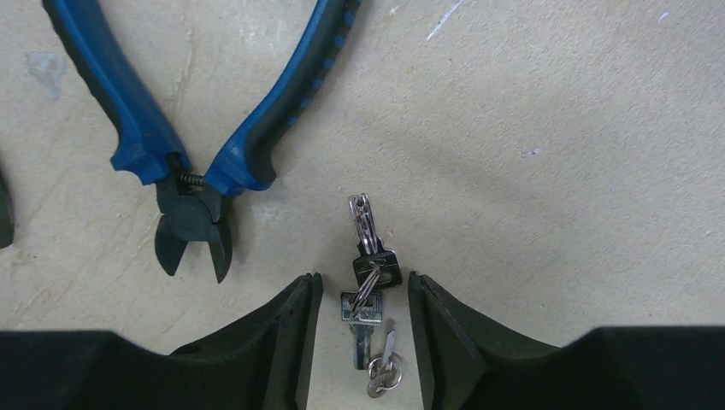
Is the spot at pixel column 131, row 322 or is the spot at pixel column 271, row 161 the farther one from the camera? Use a full sentence.
=> Between the spot at pixel column 131, row 322 and the spot at pixel column 271, row 161, the one lying at greater depth is the spot at pixel column 131, row 322.
How far is the spot at pixel column 493, row 37 to the spot at pixel column 271, row 161? No need to be exact. Use a full sentence.
=> From the spot at pixel column 493, row 37 to the spot at pixel column 271, row 161 it is 0.09 metres.
Can you tell if the spot at pixel column 479, row 120 is more than 0.2 metres away from the camera? Yes or no?
=> no
Given the spot at pixel column 493, row 37 and the spot at pixel column 101, row 245, return the one closer to the camera. Use a full sentence.
=> The spot at pixel column 493, row 37 and the spot at pixel column 101, row 245 differ in depth, and the closer of them is the spot at pixel column 493, row 37.
